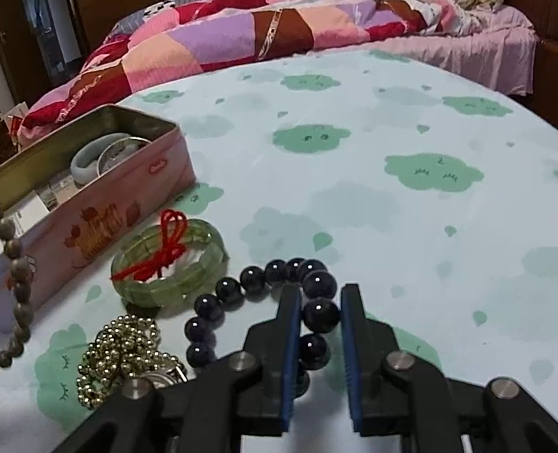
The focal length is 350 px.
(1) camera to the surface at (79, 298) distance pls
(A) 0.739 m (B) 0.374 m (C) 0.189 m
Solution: C
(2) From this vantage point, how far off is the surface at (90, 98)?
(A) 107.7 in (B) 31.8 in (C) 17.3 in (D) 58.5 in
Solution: B
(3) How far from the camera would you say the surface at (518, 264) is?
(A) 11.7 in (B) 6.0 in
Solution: B
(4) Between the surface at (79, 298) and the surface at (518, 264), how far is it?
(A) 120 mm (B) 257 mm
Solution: B
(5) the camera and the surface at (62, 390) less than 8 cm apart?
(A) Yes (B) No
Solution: B
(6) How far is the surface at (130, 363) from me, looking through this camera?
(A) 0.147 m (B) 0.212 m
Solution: A
